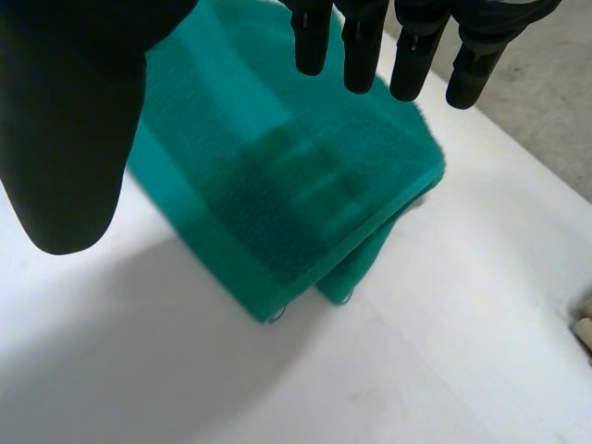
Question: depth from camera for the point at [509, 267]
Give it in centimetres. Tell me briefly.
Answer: Approximately 29.7 cm.

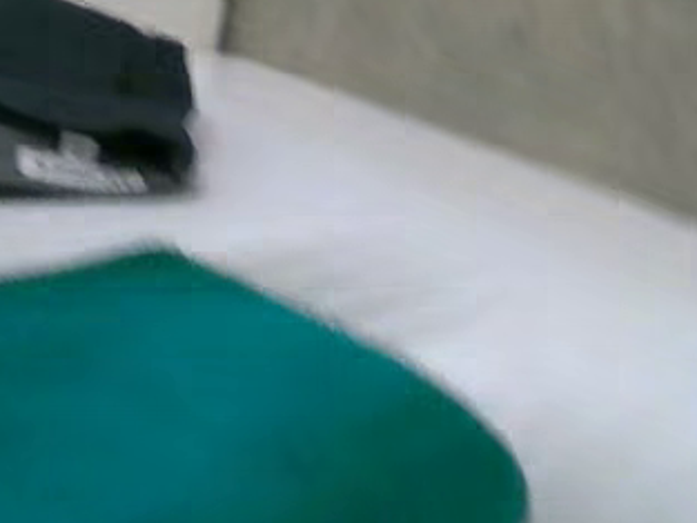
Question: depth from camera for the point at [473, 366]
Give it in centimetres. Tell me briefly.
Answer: Approximately 38.1 cm.

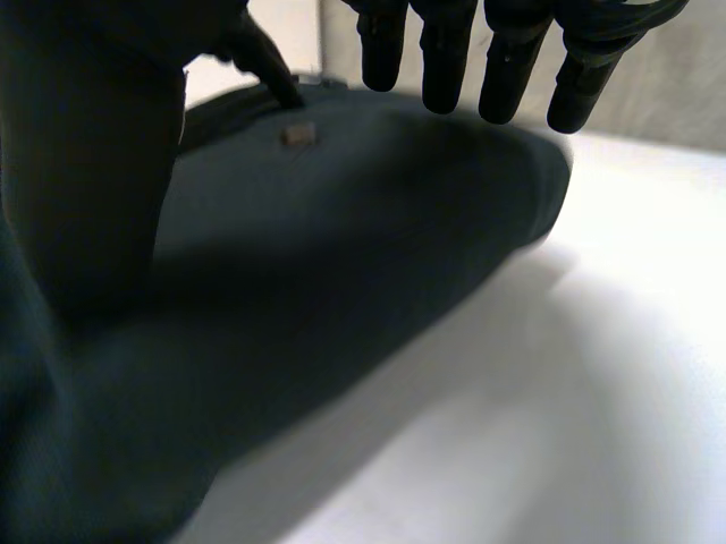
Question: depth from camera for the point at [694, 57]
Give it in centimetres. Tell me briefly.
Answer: Approximately 46.1 cm.

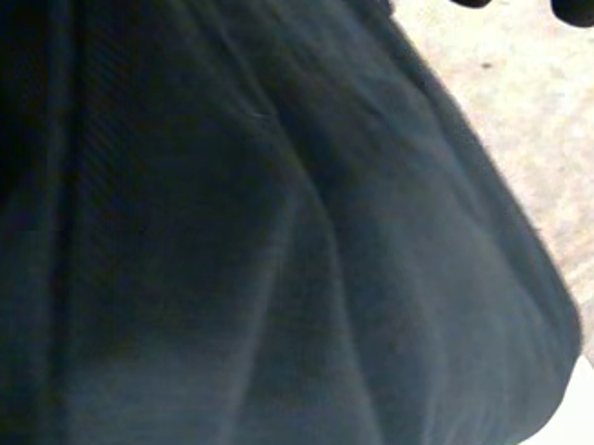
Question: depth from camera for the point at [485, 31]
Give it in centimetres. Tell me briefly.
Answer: Approximately 71.2 cm.

